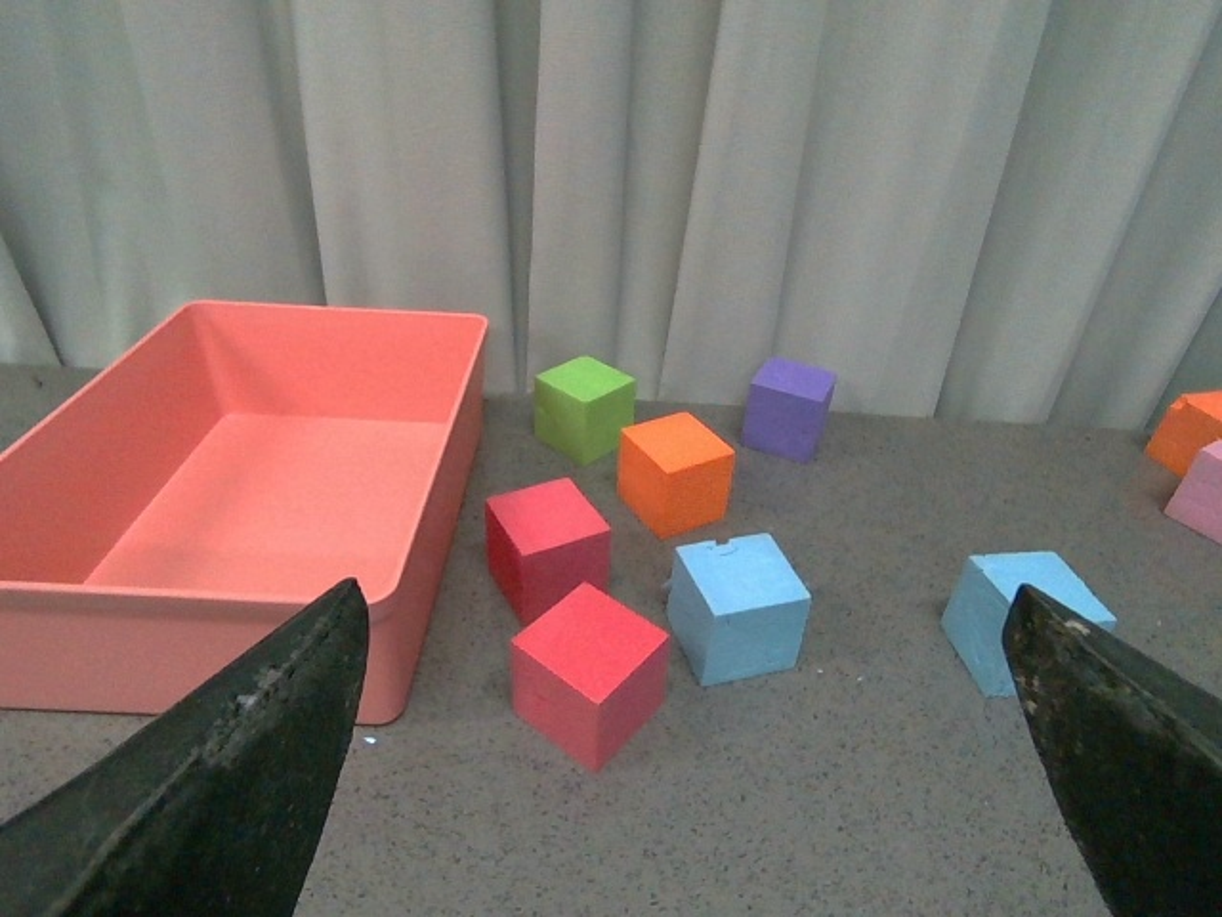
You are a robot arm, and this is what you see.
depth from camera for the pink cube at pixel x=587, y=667 roughly 14.8 in
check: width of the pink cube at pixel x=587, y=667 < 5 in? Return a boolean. true
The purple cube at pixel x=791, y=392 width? roughly 2.5 in
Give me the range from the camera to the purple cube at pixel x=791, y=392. roughly 24.6 in
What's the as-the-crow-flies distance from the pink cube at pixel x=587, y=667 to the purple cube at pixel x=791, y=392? roughly 13.2 in
